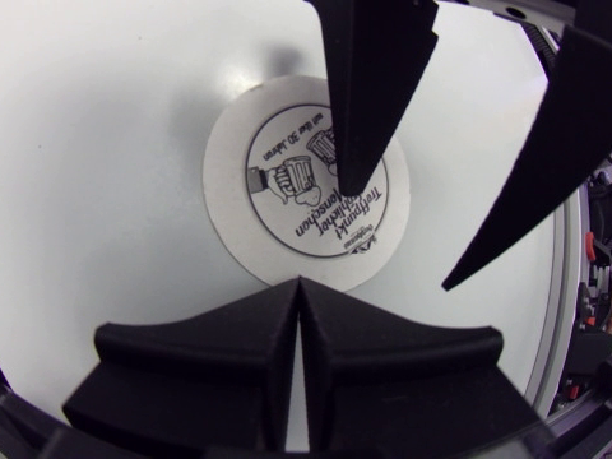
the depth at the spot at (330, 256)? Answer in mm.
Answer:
126 mm
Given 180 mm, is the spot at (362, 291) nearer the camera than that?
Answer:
yes
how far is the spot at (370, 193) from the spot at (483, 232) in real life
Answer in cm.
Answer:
7.1 cm
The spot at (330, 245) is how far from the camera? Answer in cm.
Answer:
12.6 cm
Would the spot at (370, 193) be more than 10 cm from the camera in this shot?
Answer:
yes
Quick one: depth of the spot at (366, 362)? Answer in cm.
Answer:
4.7 cm
